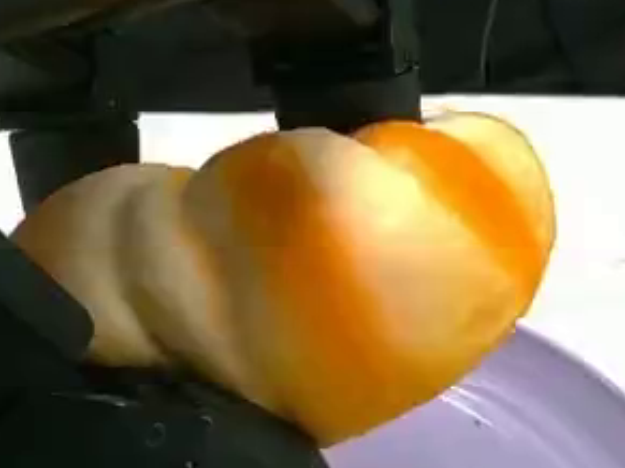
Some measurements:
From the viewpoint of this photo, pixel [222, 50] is 24.6 in away.
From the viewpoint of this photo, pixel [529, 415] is 10.2 in away.
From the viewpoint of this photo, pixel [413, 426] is 10.4 in away.
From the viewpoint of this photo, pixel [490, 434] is 10.2 in away.
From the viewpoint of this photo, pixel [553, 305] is 13.2 in away.
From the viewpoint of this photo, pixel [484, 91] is 27.8 in away.
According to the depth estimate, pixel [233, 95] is 25.1 in from the camera.
